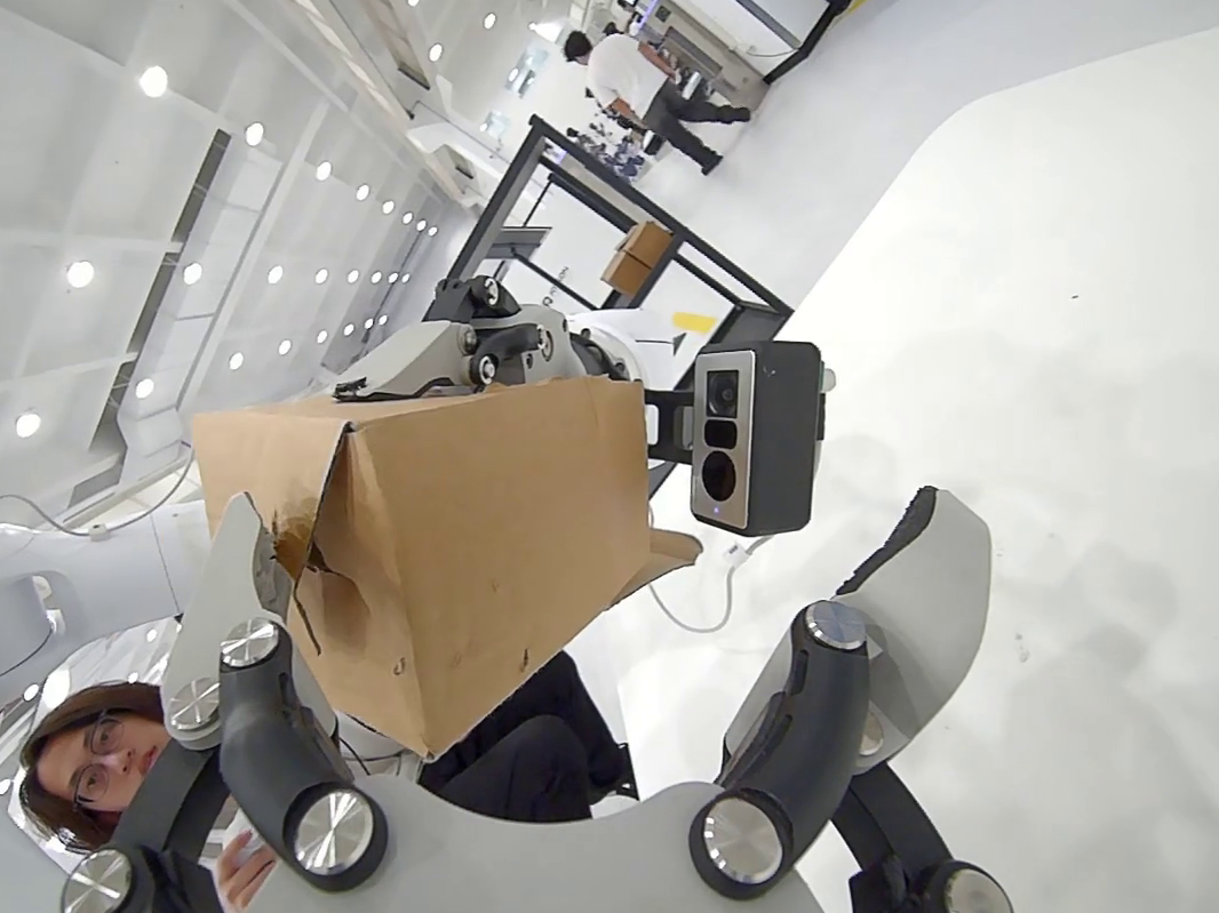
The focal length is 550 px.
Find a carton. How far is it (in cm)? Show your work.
Location: (469, 558)
Endpoints: (432, 397), (480, 719)
Span in the image = √((480 − 432)² + (719 − 397)²) = 326 px
Physical span ≈ 7.8 cm
Depth = focal length × physical span ÷ span in the image = 550 × 7.8 ÷ 326 = 13.2 cm
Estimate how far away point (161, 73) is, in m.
3.168
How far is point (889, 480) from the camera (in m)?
0.336
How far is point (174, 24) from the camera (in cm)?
308.8
